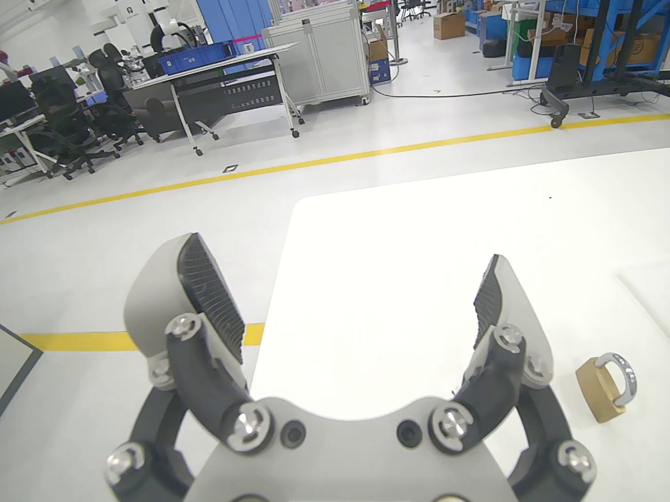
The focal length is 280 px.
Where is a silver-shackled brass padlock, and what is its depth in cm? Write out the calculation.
Location: (602, 391)
Opposite edges: (595, 357), (623, 412)
Size in pixels = sqrt((623 - 595)**2 + (412 - 357)**2) = 62 px
Real size ~ 4.3 cm
Depth = focal length * real size / size in pixels = 280 * 4.3 / 62 = 19.4 cm
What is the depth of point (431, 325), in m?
0.30
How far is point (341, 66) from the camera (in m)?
2.92
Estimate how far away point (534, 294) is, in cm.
30.7
